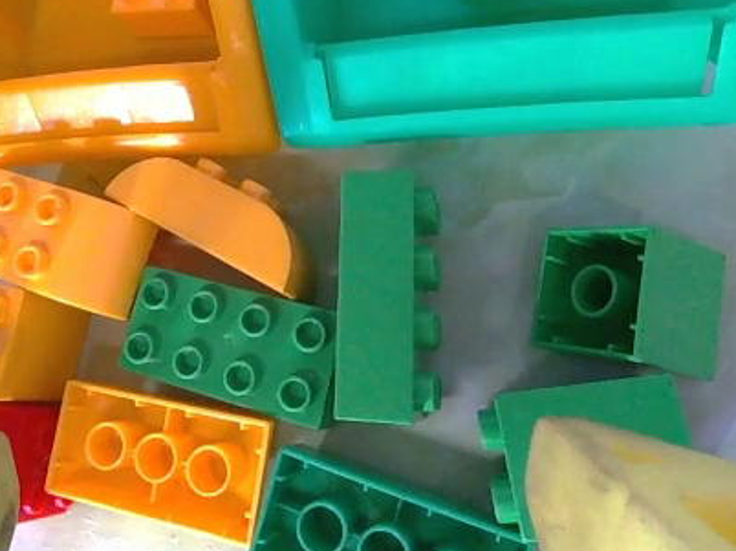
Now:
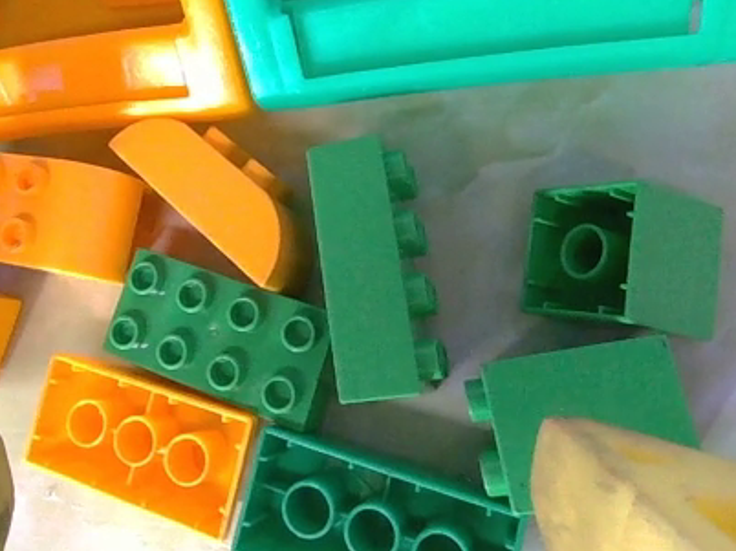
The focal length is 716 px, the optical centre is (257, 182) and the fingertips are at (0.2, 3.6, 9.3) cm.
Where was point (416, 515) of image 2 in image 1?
[426, 538]
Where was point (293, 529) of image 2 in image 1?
[306, 548]
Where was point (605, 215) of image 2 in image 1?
[614, 256]
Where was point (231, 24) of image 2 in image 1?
[265, 65]
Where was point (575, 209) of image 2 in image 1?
[586, 249]
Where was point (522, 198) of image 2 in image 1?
[534, 236]
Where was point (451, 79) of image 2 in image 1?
[474, 127]
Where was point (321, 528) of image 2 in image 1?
[333, 547]
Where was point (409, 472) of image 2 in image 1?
[420, 496]
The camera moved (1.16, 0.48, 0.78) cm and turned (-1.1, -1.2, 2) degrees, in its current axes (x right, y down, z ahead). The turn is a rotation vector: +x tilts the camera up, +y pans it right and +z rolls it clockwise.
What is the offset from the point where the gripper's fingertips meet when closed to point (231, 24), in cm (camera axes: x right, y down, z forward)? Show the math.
Match in image 1: (265, 65)
Lens distortion: small
Corrected for the turn = (265, 65) rotated by (1.1, 1.2, -2) degrees = (276, 50)
Disparity in x = 276 - 231 = 45 px
Pixels from centre = 276 - 257 = 19 px
Depth = (focal length * move right - pixels from centre * move ahead) / disparity = (716 * 1.16 - 19 * 0.78) / 45 = (830.56 - 14.82) / 45 = 815.74 / 45 = 18.1 cm
Right of the camera = (x - centre x) * depth / focal length = (231 - 257) * 18.1 / 716 = -0.7 cm
Down from the camera = (y - centre y) * depth / focal length = (24 - 182) * 18.1 / 716 = -4.0 cm
Offset = (right, down, depth) - fingertips = (-0.7, -4.0, 18.1) - (0.2, 3.6, 9.3) = (-0.9, -7.6, 8.8) cm
Would the fingertips close on that exact spot? no
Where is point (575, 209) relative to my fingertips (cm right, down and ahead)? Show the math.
Match in image 1: (586, 249)
Lens distortion: small
Corrected for the turn = (586, 249) rotated by (1.1, 1.2, -2) degrees = (606, 224)
Disparity in x = 606 - 575 = 31 px
Pixels from centre = 606 - 257 = 349 px
Depth = (focal length * move right - pixels from centre * move ahead) / disparity = (716 * 1.16 - 349 * 0.78) / 31 = (830.56 - 272.22) / 31 = 558.34 / 31 = 18.0 cm
Right of the camera = (x - centre x) * depth / focal length = (575 - 257) * 18.0 / 716 = 8.0 cm
Down from the camera = (y - centre y) * depth / focal length = (209 - 182) * 18.0 / 716 = 0.7 cm
Offset = (right, down, depth) - fingertips = (8.0, 0.7, 18.0) - (0.2, 3.6, 9.3) = (7.8, -2.9, 8.7) cm
Would the fingertips close on that exact spot? no
